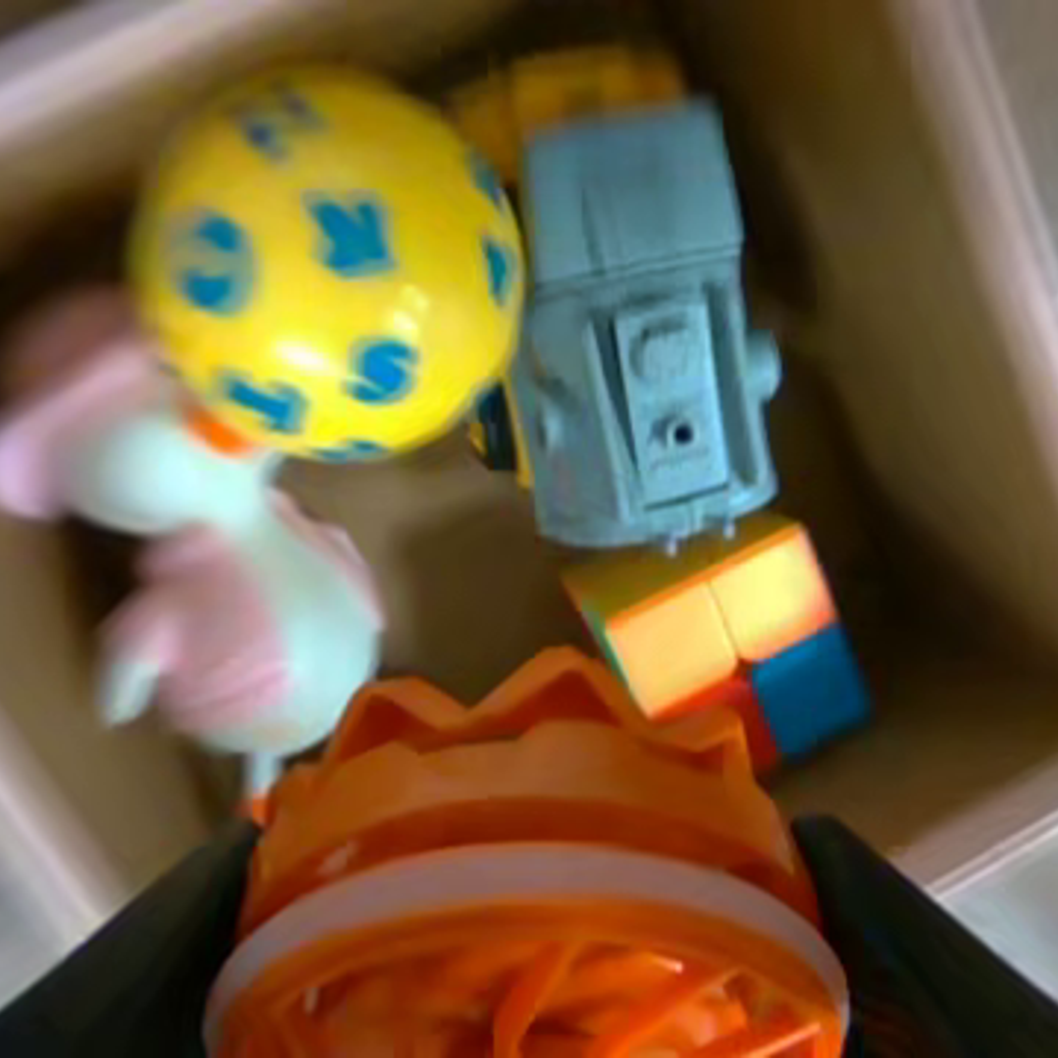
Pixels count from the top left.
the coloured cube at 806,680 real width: 0.024 m.
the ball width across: 0.062 m.
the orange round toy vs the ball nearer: The orange round toy.
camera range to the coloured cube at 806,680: 0.219 m.
